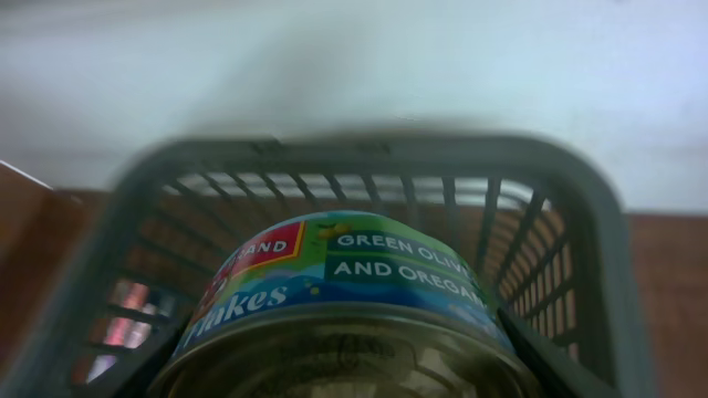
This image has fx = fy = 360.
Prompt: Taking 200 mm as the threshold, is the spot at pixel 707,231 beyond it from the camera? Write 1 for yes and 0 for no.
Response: 1

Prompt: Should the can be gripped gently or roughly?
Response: Gently

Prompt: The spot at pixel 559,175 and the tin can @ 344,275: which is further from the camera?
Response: the spot at pixel 559,175

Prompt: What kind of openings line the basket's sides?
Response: Slots

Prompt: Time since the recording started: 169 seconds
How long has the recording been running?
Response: 169 seconds

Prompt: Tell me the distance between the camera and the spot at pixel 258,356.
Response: ~62 mm

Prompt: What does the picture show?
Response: A can with a colourful label is held close to the camera, above a grey plastic basket in front of a pale wall.

